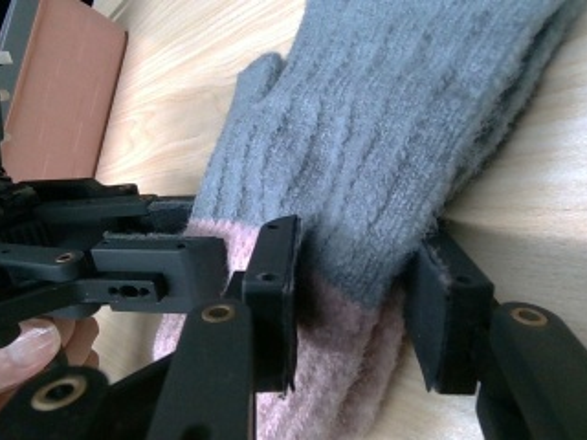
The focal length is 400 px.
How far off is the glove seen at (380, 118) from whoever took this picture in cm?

Approx. 10.6 cm

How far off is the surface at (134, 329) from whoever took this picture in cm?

Approx. 24.6 cm

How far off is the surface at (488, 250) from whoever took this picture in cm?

Approx. 9.5 cm

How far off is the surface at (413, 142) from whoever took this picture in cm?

Approx. 9.8 cm

